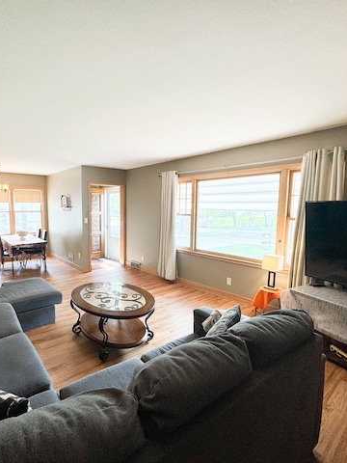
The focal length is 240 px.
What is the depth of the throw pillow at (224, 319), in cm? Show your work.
Endpoints: (205, 335), (241, 309)
Actual size ≈ 26.5 cm
Size in pixels = √((241 − 205)² + (335 − 309)²) = 44 px
Distance = focal length × actual size / size in pixels = 240 × 26.5 / 44 = 144.5 cm
